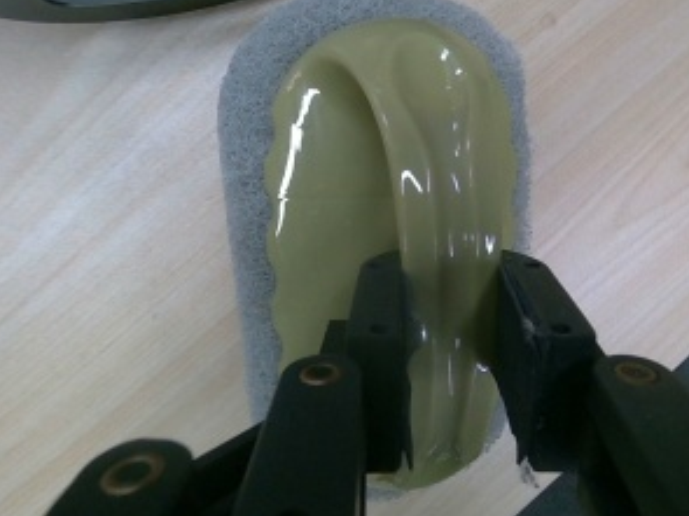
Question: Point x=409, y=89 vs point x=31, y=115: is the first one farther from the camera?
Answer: No

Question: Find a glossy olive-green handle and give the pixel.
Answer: x=398, y=157

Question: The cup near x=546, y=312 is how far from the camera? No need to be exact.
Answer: I don't see the cup anywhere in the frame.

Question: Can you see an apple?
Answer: No

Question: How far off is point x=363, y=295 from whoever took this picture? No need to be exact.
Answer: Point x=363, y=295 sits about 9 centimeters away.

